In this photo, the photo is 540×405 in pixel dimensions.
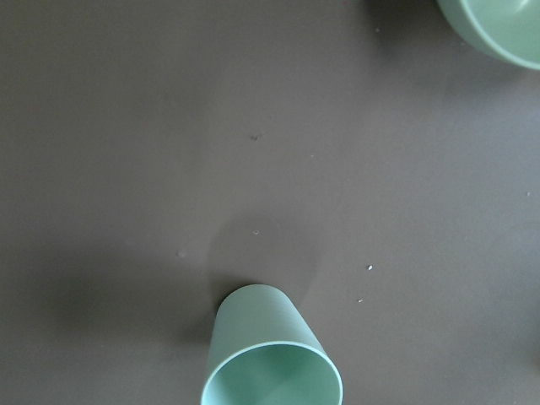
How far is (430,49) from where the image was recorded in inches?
9.80

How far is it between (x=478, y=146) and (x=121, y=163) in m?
0.241

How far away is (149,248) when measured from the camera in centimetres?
26.0

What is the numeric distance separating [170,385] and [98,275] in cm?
10.3

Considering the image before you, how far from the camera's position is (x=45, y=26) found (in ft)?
0.703

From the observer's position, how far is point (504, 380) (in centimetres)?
34.3

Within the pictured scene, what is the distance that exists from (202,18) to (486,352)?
33.9cm

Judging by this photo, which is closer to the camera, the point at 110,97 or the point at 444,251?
the point at 110,97

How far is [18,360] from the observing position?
0.269 meters

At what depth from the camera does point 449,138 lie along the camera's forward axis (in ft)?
0.881

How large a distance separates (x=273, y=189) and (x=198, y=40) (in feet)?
0.335

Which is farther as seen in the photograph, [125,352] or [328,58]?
[125,352]

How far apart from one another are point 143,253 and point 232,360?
95mm

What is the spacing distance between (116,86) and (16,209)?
9.9 centimetres

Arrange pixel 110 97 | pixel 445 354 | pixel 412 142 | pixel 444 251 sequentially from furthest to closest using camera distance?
1. pixel 445 354
2. pixel 444 251
3. pixel 412 142
4. pixel 110 97

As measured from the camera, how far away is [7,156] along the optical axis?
23.1 cm

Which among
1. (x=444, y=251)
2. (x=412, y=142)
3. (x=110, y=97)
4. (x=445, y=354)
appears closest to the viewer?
(x=110, y=97)

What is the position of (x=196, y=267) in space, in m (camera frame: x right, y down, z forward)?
(-0.052, 0.045, 0.269)

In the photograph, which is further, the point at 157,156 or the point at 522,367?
the point at 522,367

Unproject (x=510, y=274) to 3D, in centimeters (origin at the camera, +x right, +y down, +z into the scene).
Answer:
(19.1, 5.9, 31.0)

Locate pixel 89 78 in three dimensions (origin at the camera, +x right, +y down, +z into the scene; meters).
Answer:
(-0.105, -0.071, 0.225)

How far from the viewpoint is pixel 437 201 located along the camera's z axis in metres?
0.281

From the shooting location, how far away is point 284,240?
10.75 inches
